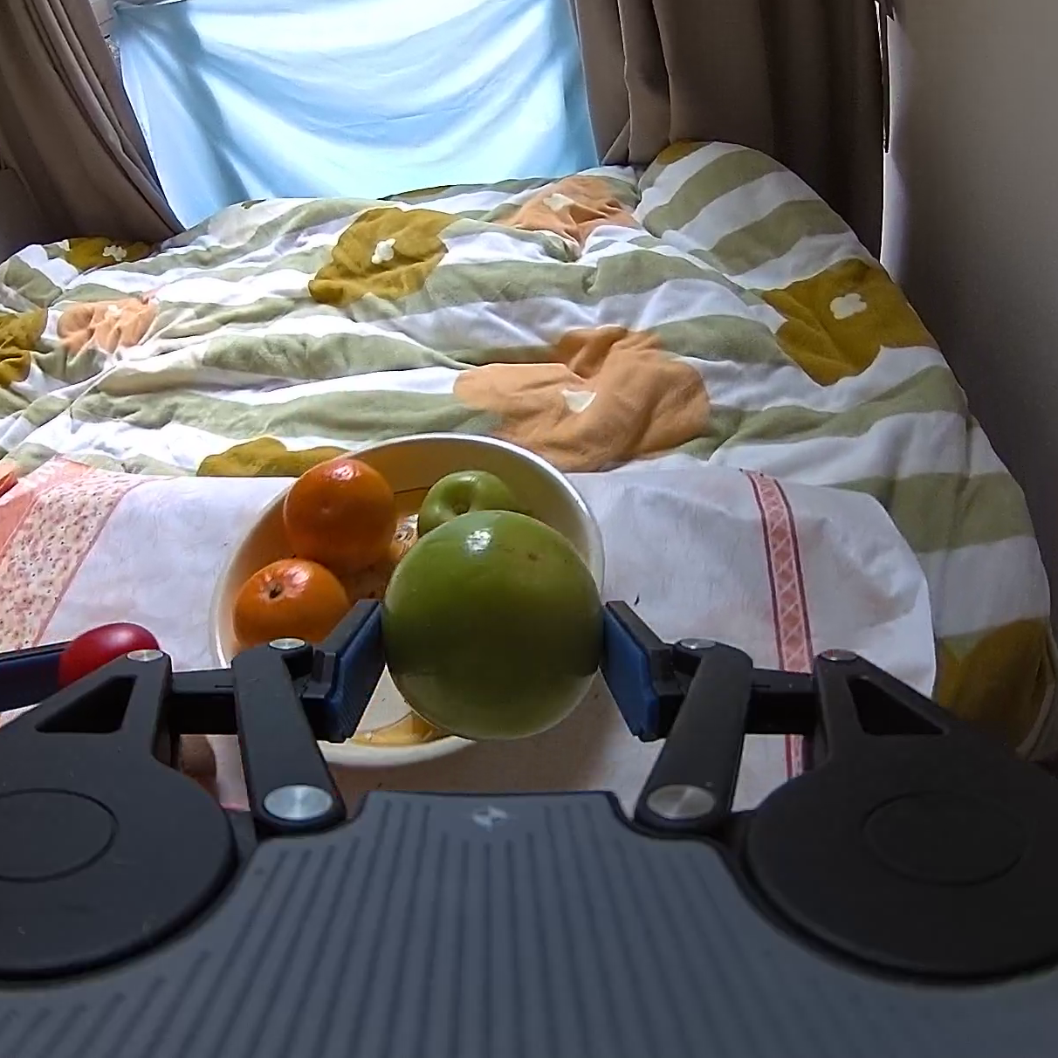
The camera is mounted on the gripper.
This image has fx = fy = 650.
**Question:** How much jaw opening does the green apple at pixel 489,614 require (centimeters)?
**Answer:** 4.3 centimeters, roughly.

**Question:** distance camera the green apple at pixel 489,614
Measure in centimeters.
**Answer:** About 11.8 centimeters from the camera.

